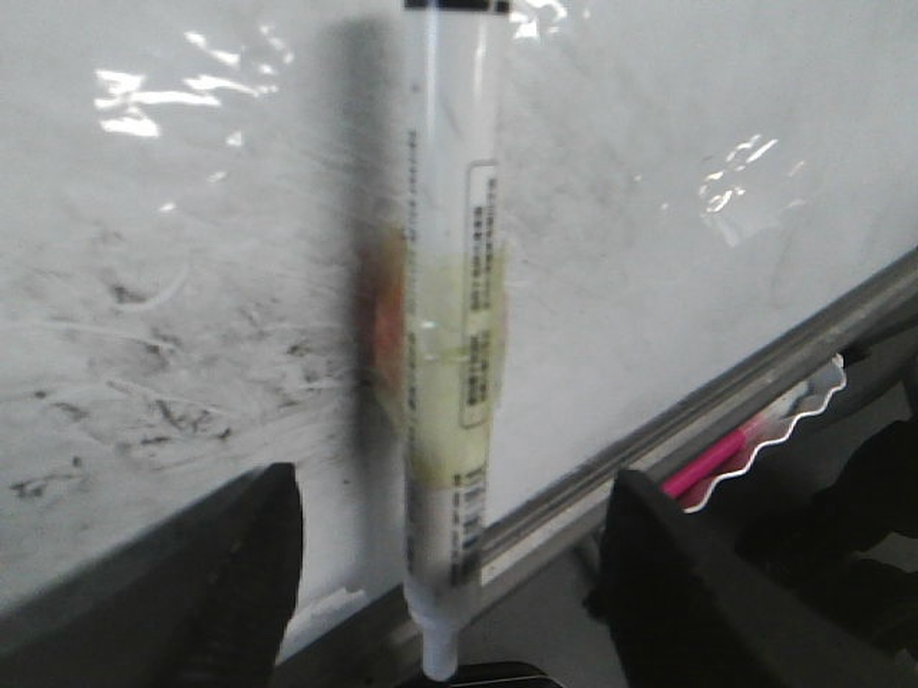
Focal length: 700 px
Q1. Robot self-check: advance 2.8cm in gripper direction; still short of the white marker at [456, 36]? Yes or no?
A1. no

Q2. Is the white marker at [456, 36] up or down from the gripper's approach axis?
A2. up

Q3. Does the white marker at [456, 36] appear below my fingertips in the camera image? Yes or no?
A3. no

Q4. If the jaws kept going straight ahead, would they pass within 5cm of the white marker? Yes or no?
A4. no

